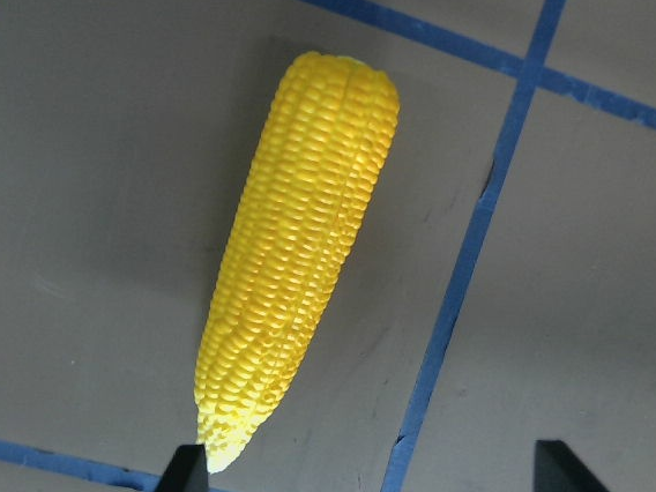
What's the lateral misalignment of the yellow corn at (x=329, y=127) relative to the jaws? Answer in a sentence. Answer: Relative to the jaws, the side-to-side position of the yellow corn is 10 mm left.
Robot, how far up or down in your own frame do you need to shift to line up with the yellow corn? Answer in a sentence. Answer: In the tool frame, the up-or-down offset from the tool line to the yellow corn is 104 mm up.
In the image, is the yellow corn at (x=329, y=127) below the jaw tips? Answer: No.
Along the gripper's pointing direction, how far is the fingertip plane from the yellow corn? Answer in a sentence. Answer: In the pointing direction, the distance still to close between the jaws and the yellow corn is 51 mm.
